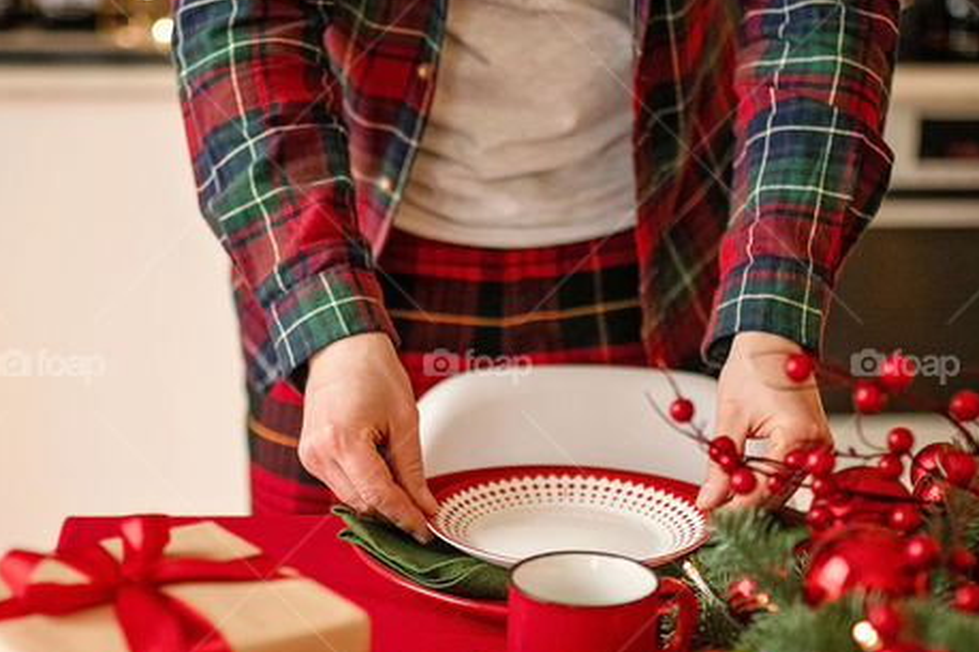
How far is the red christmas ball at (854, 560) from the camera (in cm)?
76.3
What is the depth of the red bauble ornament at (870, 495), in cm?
85.0
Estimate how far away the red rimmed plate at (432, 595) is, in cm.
95.7
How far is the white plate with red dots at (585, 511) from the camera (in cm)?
106.6
